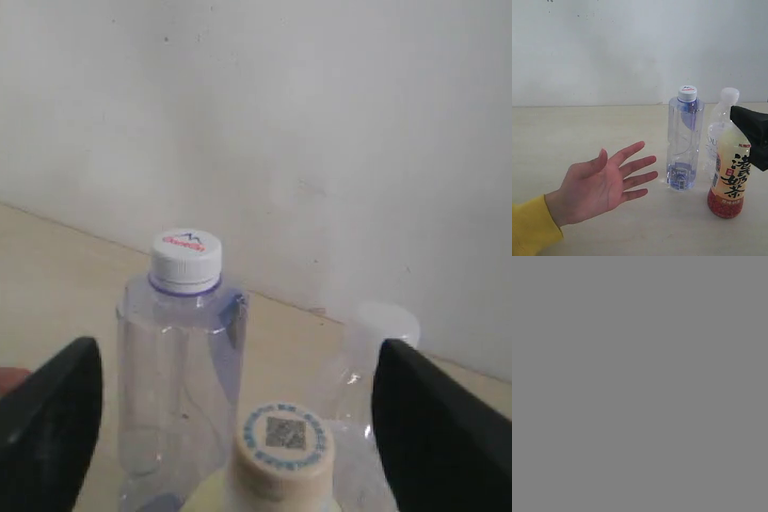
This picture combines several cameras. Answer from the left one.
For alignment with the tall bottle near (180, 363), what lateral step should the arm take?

Just about 2.8 cm left.

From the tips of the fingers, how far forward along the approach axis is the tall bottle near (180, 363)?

10.3 cm in the pointing direction.

